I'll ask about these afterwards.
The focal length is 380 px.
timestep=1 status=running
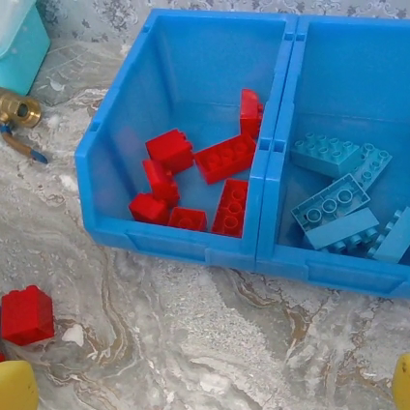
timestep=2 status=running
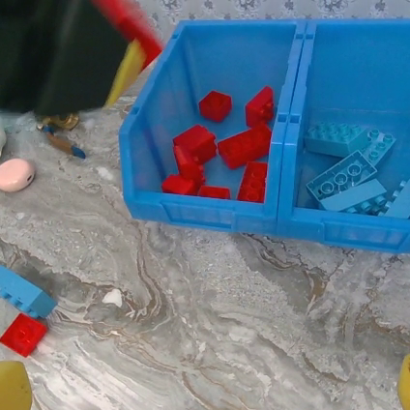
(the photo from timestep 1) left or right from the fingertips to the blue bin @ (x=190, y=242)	left
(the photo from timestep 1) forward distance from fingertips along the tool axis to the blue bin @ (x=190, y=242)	0.212 m
